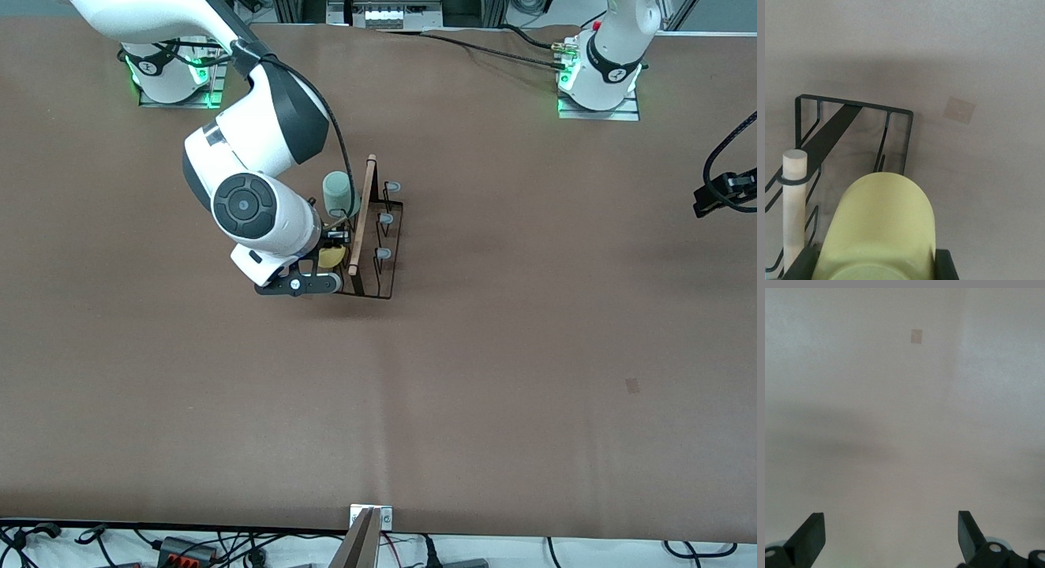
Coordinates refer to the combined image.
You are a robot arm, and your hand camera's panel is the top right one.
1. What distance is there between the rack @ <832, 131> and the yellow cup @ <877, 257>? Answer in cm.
13.9 cm
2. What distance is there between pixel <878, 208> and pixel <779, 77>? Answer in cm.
23.4 cm
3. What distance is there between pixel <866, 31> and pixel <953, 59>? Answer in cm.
9.2 cm
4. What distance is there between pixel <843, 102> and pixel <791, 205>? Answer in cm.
17.2 cm
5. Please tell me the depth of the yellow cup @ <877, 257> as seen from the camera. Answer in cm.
12.7 cm
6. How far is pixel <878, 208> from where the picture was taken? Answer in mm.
164 mm
